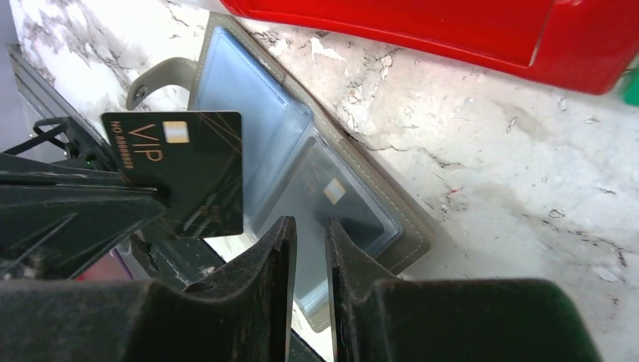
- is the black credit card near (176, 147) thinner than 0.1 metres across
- yes
